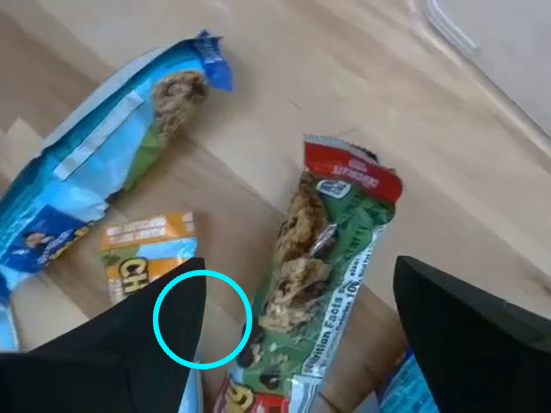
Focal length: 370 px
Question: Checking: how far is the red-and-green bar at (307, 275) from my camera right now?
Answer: 0.121 metres

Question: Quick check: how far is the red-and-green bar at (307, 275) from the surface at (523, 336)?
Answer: 0.066 metres

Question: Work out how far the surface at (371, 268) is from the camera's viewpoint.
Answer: 0.138 metres

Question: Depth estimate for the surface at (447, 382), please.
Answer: 0.081 metres

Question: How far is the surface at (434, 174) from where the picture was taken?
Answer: 0.136 metres

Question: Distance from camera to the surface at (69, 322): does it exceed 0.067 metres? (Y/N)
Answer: Y

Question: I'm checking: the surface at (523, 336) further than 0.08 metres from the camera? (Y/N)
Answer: N

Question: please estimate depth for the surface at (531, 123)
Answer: 0.131 metres

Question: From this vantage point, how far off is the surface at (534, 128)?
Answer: 0.131 metres

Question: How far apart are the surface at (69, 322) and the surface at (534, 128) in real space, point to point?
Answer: 0.196 metres

